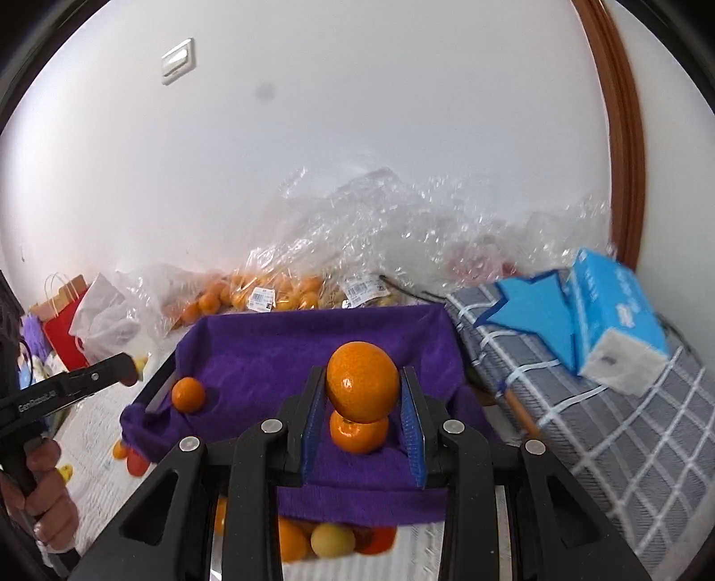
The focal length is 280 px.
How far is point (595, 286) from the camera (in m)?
0.187
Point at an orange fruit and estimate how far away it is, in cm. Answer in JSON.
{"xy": [361, 376], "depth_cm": 10.3}
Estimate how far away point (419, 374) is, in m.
0.244
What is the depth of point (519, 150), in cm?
33.5
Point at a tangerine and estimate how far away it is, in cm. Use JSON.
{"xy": [187, 392], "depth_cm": 23.3}
